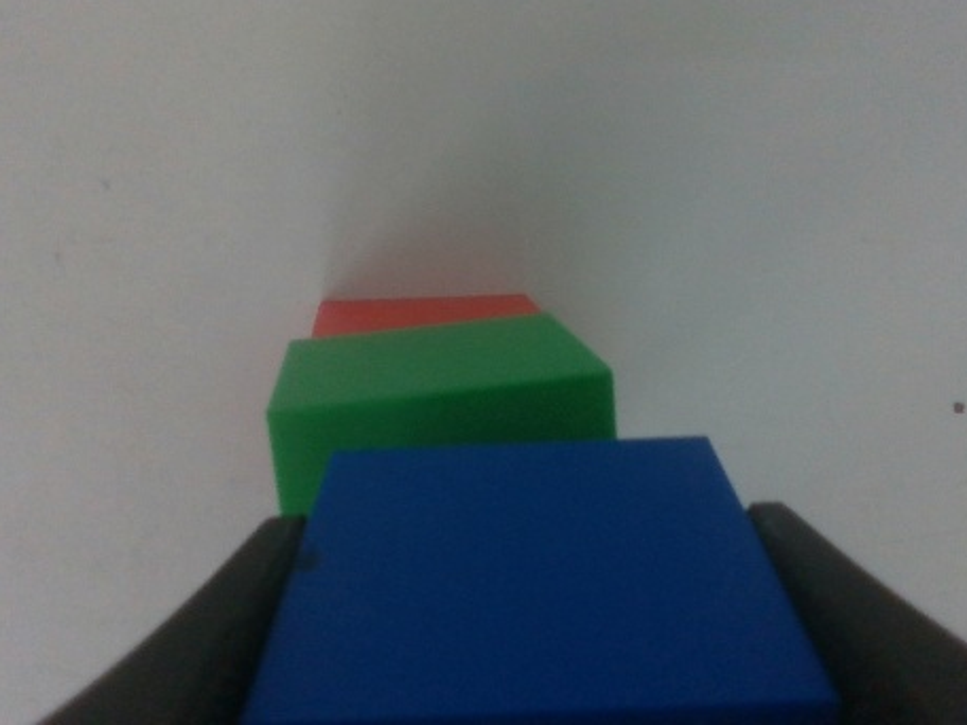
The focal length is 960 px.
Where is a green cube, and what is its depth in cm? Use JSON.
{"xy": [486, 382], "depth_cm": 14.1}
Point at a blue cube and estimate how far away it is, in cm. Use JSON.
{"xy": [533, 579], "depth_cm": 10.1}
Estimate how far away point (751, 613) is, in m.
0.097
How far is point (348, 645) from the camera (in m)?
0.092
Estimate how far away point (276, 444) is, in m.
0.136
